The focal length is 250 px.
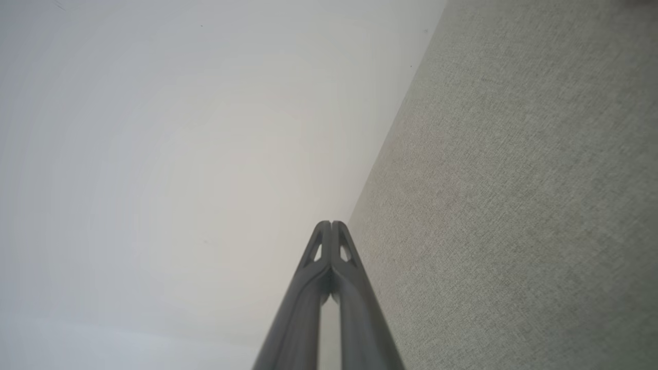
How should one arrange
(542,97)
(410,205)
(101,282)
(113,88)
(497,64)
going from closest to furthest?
(542,97) → (497,64) → (410,205) → (113,88) → (101,282)

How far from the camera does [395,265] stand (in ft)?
0.871

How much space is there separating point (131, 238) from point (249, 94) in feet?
1.475

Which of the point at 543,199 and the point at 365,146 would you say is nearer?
the point at 543,199

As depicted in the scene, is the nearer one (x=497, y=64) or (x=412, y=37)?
(x=497, y=64)

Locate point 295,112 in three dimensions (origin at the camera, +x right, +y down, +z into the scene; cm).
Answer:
(-6.5, -14.6, 51.1)

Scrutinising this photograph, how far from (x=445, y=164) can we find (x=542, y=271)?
115mm

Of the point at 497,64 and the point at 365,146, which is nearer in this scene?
the point at 497,64

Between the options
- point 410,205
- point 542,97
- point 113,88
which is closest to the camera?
point 542,97

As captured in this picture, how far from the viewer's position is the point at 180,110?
488 millimetres

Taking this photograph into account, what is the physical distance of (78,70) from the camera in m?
0.428

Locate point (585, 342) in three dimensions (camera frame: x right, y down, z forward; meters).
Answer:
(0.118, 0.072, 0.110)

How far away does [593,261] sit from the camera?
0.372 feet

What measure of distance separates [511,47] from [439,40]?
0.147m

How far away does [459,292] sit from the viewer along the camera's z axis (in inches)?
7.15

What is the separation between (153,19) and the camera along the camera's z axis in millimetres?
416

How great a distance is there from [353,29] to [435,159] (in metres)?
0.351

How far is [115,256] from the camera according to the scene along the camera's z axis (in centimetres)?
61.2

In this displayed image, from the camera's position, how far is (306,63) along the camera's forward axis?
18.87 inches

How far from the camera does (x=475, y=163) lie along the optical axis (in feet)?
0.636

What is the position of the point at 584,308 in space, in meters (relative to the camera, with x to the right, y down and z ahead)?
(0.120, 0.057, 0.113)

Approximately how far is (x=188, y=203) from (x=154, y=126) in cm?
17.9

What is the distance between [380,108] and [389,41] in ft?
0.414
